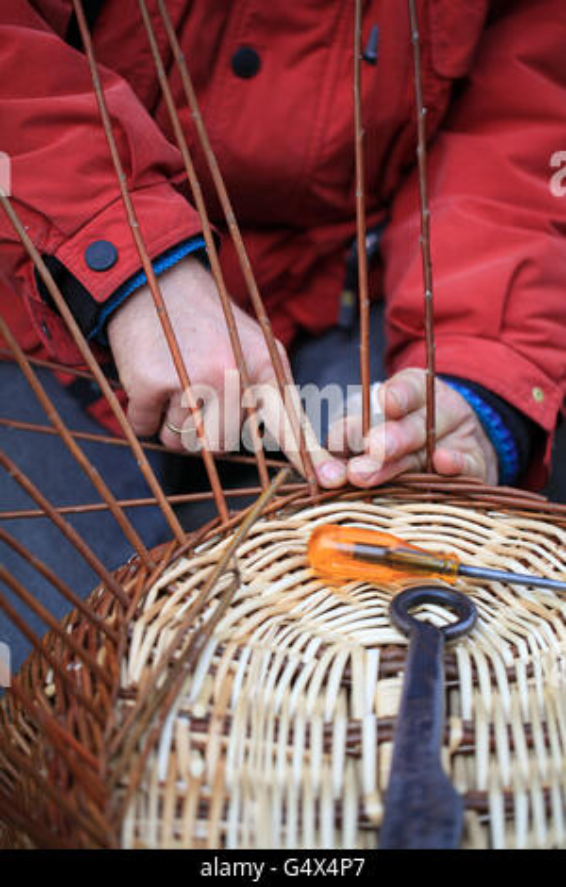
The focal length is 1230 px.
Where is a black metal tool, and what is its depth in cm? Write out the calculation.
Pixel: (423, 729)
Edges: (417, 848), (431, 585)
Apparent size = √((431 - 417)² + (848 - 585)²) = 263 px
Real size ≈ 13.8 cm
Distance = focal length · real size / apparent size = 1230 · 13.8 / 263 = 64.5 cm
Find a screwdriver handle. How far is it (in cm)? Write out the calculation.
Pixel: (374, 555)
Edges: (308, 546), (457, 569)
Apparent size = √((457 - 308)² + (569 - 546)²) = 151 px
Real size ≈ 9.4 cm
Distance = focal length · real size / apparent size = 1230 · 9.4 / 151 = 76.6 cm
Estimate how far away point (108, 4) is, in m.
0.998
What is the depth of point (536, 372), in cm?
103.2
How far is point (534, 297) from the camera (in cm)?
105.3
